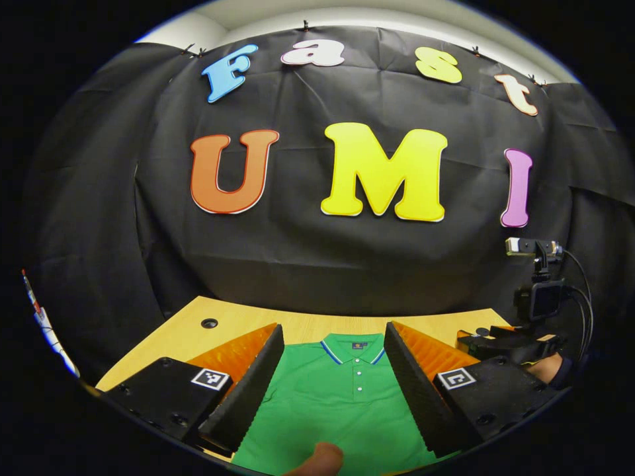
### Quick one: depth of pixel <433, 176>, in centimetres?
51 cm.

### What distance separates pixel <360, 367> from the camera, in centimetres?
38 cm.

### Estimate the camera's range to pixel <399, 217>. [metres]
0.54 m.

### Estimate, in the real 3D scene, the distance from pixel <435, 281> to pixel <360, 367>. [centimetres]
37 cm.

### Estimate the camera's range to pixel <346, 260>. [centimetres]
58 cm.

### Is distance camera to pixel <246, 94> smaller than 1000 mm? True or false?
True.

